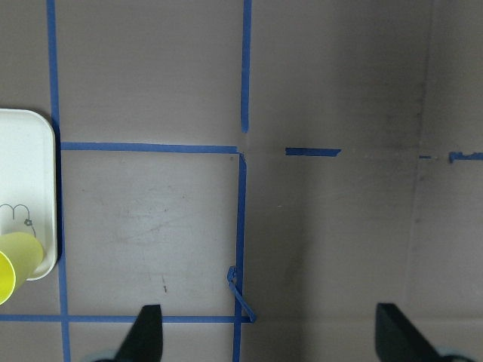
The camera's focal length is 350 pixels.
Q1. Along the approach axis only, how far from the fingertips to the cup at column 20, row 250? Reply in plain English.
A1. Depth-wise, along the approach, the cup at column 20, row 250 lies in front of the fingers by 24.9 cm.

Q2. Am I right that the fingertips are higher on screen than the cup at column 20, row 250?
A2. No.

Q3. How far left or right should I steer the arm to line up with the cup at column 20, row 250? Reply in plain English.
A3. The lateral move that lines the hand up with the cup at column 20, row 250 is 27.6 cm to the left.

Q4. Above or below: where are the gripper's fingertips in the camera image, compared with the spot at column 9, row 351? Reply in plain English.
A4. In the camera image, the gripper's fingertips are above the spot at column 9, row 351.

